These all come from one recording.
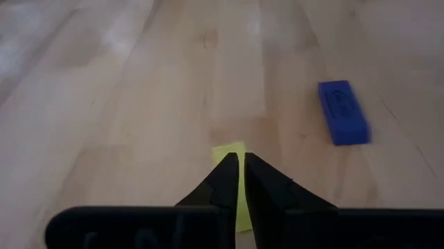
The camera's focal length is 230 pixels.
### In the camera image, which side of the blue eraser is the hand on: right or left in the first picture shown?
Left.

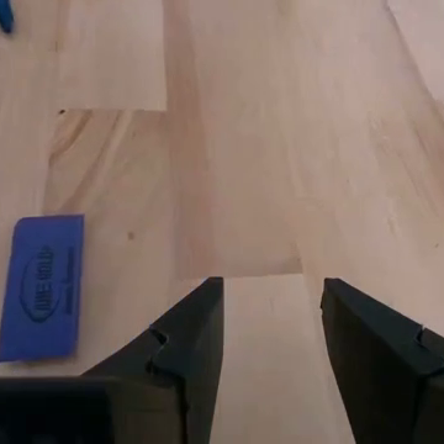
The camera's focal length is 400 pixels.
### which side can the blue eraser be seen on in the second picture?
Left.

